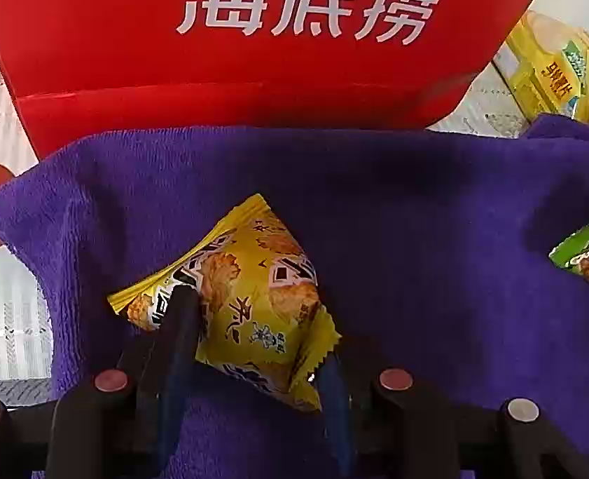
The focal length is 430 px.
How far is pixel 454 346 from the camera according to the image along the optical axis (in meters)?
0.185

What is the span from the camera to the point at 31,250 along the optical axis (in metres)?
0.134

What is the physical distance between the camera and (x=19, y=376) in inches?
5.34

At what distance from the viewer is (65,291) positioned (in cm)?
12.4

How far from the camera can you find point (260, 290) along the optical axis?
0.362ft

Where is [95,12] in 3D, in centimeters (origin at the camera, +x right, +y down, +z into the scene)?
(-6.2, -7.1, 11.1)

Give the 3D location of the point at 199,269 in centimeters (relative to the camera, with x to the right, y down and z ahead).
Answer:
(-2.7, 0.9, 11.9)

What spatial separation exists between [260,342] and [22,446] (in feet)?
0.206

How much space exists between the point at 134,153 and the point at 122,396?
106 mm

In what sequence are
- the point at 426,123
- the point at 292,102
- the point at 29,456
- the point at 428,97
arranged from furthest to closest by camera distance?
the point at 426,123 > the point at 428,97 > the point at 292,102 > the point at 29,456

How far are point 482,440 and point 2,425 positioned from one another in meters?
0.089

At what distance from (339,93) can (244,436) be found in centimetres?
14.4

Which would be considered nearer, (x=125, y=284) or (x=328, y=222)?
(x=125, y=284)

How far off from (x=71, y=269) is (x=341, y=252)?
11.2 centimetres

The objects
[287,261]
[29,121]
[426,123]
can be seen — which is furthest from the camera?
[426,123]

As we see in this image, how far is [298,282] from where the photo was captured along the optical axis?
112 millimetres

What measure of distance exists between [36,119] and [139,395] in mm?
128

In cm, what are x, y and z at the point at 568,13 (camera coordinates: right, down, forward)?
(29.9, -22.3, 34.2)

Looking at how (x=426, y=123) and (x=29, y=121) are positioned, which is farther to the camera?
(x=426, y=123)

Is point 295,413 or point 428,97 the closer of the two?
point 295,413

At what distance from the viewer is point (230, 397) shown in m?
0.151

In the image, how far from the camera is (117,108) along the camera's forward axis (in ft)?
0.499

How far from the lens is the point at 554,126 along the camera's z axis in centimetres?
24.4
